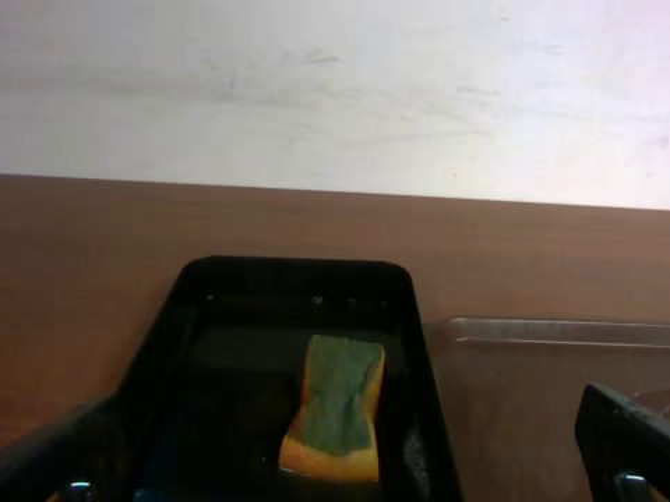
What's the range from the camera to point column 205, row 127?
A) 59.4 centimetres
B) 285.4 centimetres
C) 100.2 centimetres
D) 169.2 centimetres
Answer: A)
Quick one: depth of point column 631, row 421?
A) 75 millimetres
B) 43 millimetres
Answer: A)
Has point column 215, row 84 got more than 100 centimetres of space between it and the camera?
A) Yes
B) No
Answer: B)
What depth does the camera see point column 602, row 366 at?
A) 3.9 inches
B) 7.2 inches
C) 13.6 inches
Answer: C)
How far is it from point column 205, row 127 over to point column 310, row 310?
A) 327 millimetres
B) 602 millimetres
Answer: A)
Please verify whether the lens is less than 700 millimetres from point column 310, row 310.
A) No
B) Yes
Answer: B)
